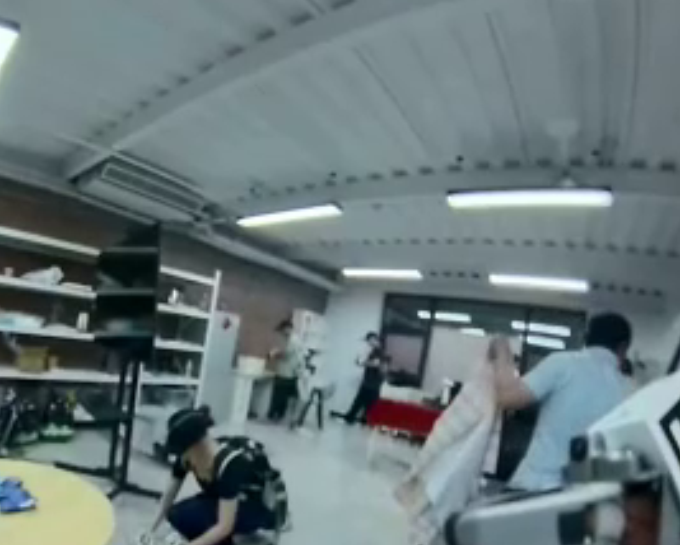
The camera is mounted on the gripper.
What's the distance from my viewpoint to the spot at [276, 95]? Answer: 2.72 m.
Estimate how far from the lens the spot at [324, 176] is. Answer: 4.01 m.
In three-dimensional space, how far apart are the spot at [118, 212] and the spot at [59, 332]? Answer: 1.75 m.
